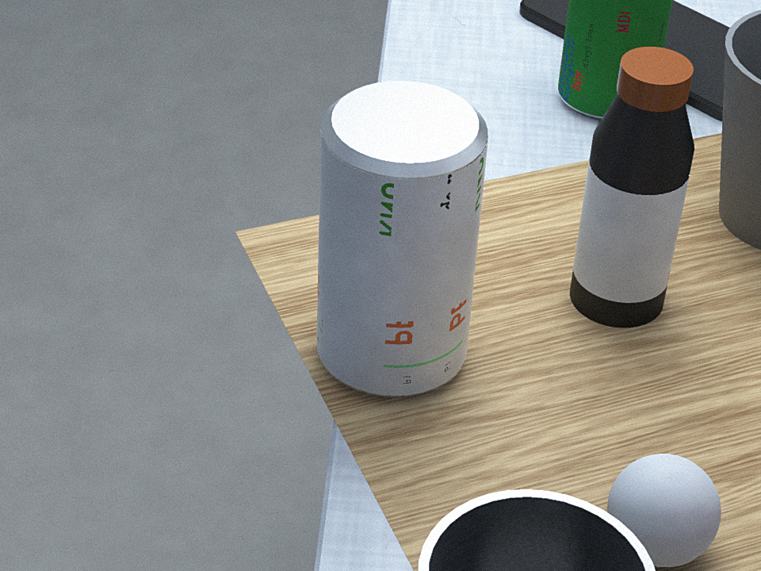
Depth to point <380, 266>, please. Maybe 630 millimeters.
In this picture, how far from the camera is the can located at <398, 235>? Somewhere near 620 millimeters.
Tell me which of the ball located at <667, 507> and the bottle located at <635, 192> sits nearer to the lens. It's the ball.
Guess how far point <446, 79> is from the lens. Close to 879 millimeters.
Can you tell how far point <629, 469> is from the camera? It's about 603 millimeters away.
distance camera point <499, 162> Estimated at 820 millimeters.
Point <678, 101> vs point <310, 475>: is the first one nearer the camera? yes
